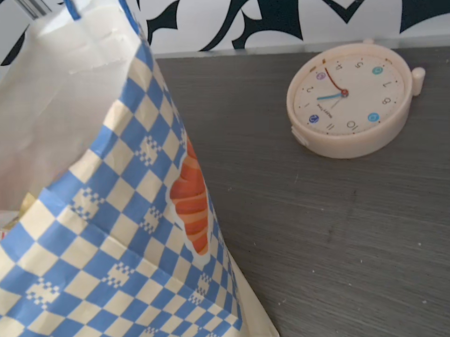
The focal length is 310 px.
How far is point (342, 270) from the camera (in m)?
0.300
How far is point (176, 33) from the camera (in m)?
0.576
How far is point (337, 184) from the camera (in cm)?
33.8
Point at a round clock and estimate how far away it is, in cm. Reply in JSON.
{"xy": [350, 91], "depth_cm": 34.8}
